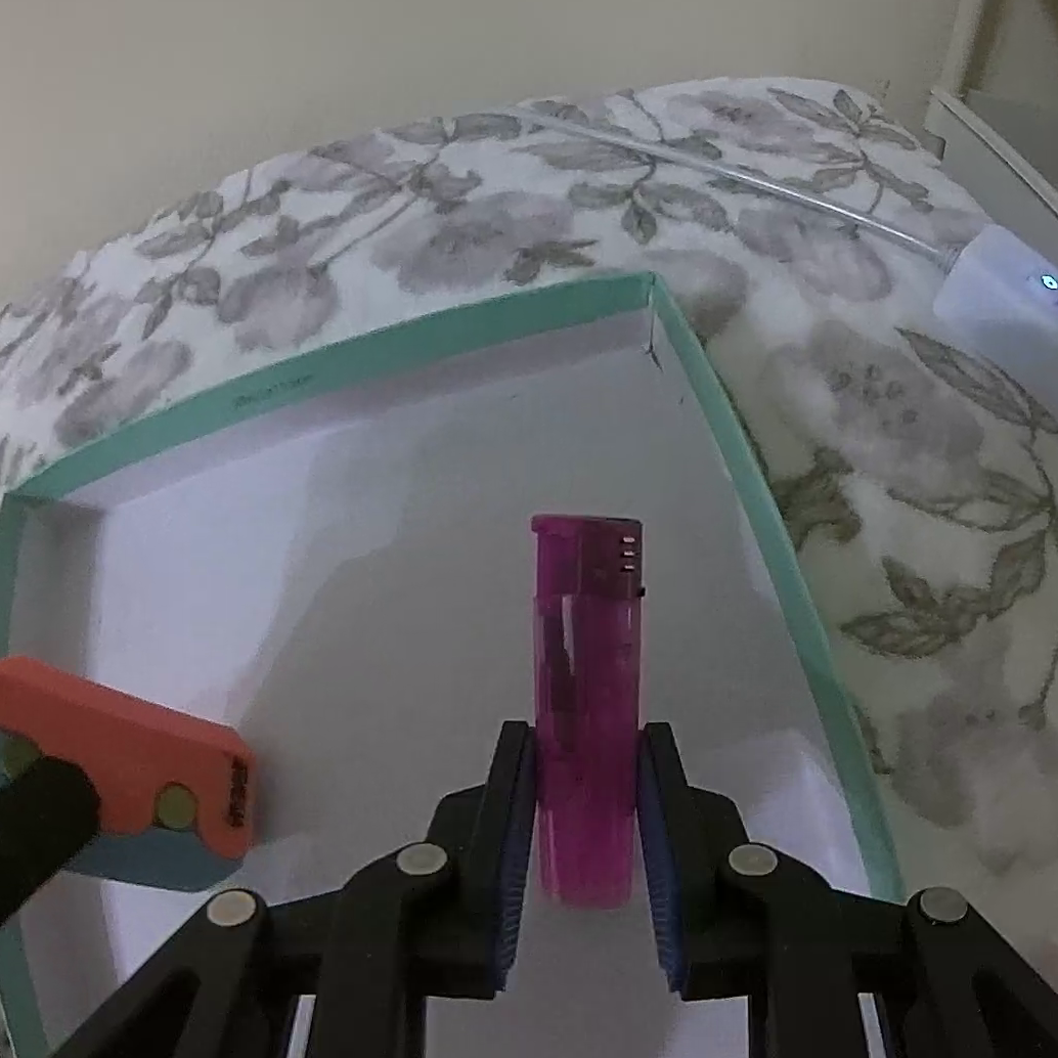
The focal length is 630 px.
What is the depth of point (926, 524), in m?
0.162
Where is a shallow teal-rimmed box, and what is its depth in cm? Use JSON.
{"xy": [361, 365], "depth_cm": 16.7}
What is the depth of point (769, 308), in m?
0.195
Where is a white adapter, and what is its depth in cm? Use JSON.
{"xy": [1026, 315], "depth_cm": 16.3}
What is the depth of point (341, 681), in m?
0.150
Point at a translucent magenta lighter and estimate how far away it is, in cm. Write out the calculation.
Position in the image: (583, 662)
Endpoints: (534, 712), (639, 711)
Span in pixels = √((639 − 534)² + (712 − 711)²) = 105 px
Physical span ≈ 1.9 cm
Distance = focal length × physical span ÷ span in pixels = 630 × 1.9 ÷ 105 = 11.4 cm
